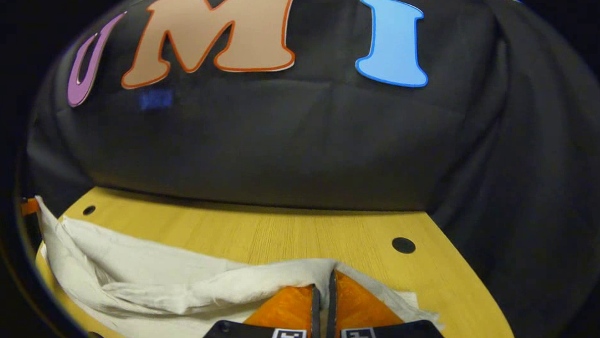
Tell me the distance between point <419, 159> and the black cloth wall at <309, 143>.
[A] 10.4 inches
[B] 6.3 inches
A
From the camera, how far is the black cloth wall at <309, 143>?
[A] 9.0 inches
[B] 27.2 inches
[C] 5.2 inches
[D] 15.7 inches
D
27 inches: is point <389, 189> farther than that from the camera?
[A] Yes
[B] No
B
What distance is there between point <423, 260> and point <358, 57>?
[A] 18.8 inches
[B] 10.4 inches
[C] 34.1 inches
A
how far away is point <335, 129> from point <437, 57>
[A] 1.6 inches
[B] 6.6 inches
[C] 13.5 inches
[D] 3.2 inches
C
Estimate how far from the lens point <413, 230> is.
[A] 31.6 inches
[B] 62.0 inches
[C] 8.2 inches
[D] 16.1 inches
D
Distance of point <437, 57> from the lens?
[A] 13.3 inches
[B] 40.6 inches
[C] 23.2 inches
A
